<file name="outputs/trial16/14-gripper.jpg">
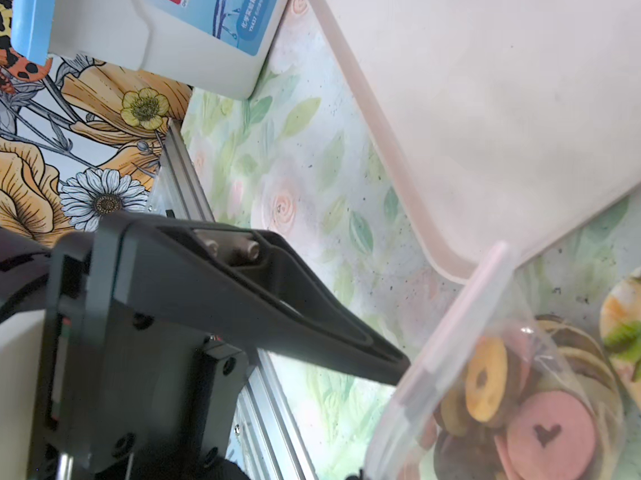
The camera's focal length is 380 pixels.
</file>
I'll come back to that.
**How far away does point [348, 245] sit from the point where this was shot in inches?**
11.3

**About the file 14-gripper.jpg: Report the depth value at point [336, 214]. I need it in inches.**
11.9

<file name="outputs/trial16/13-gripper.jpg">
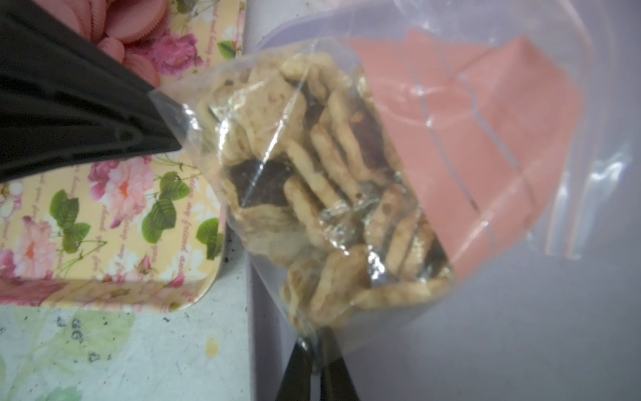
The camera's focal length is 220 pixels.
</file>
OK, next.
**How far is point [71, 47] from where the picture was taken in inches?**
2.4

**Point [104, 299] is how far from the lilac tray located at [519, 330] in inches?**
7.5

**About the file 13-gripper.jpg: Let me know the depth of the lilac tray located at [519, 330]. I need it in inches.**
3.5

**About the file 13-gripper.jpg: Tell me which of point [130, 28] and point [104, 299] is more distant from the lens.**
point [130, 28]

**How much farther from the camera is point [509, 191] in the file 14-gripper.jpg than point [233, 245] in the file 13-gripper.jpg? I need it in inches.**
3.0

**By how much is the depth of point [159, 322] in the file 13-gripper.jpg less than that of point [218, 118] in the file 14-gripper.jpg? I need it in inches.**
15.3

